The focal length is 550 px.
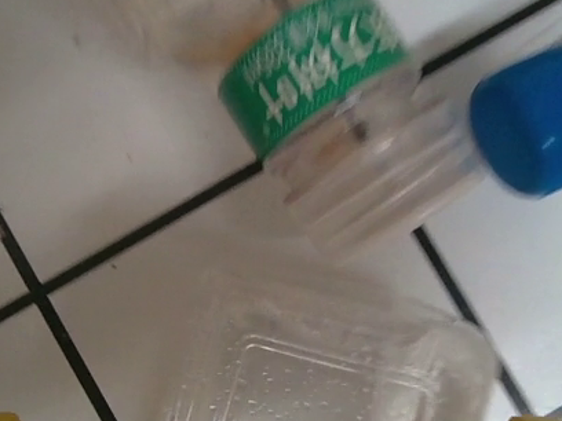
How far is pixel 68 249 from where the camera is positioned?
148 mm

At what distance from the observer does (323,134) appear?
0.106m

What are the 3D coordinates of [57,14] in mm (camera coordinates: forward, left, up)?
(154, 63, 56)

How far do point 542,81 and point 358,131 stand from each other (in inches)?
1.61

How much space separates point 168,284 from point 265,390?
0.128 ft

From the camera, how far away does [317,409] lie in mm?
145

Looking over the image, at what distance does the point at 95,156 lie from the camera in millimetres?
150

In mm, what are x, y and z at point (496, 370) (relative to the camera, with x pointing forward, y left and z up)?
(147, -58, -44)

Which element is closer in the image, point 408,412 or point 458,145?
point 458,145

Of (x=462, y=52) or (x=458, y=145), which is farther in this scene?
(x=462, y=52)

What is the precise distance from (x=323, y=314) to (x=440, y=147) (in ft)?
0.195

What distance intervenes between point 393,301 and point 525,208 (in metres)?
0.044

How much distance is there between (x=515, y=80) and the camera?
11.8 centimetres

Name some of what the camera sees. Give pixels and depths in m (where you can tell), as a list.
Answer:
- blue-capped bottle (554,117): 0.113 m
- clear bottle (320,392)
- green-capped bottle (316,55): 0.106 m

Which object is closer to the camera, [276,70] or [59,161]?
[276,70]

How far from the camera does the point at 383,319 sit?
14.8cm

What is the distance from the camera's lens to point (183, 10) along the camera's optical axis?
0.155 metres

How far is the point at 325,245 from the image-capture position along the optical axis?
0.112m
